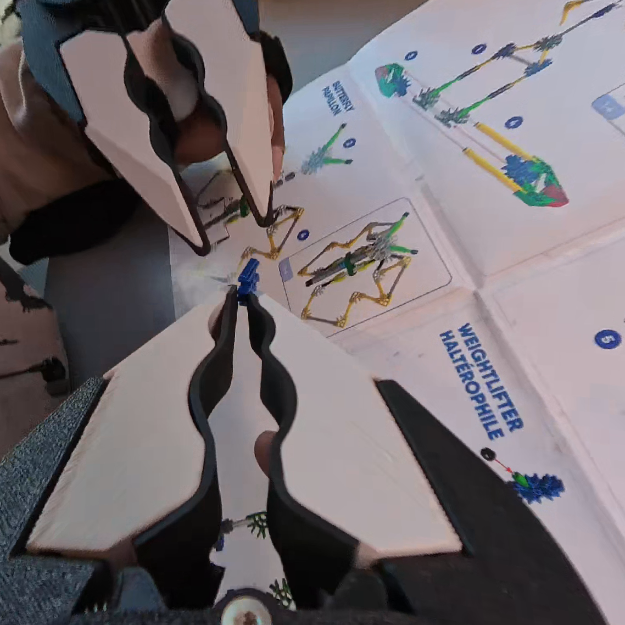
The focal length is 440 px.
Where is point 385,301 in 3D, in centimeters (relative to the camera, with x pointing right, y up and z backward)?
(2.9, 0.4, -20.1)

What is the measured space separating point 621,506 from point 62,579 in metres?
0.149

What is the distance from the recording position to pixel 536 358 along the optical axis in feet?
0.549

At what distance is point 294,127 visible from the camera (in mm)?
286

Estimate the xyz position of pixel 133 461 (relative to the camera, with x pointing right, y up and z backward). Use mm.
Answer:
(-32, -26, -71)

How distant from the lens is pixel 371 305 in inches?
7.98

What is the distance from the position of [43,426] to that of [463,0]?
30.4 centimetres

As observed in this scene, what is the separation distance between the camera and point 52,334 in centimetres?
25.7

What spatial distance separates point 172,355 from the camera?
9.9cm

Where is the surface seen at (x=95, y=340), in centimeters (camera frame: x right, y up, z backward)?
(-14.4, -1.9, -27.0)

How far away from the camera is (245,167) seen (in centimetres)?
15.2

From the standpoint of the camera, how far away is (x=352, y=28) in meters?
0.309

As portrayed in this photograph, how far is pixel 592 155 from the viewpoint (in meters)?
0.197

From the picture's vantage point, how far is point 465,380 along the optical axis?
17.2 cm
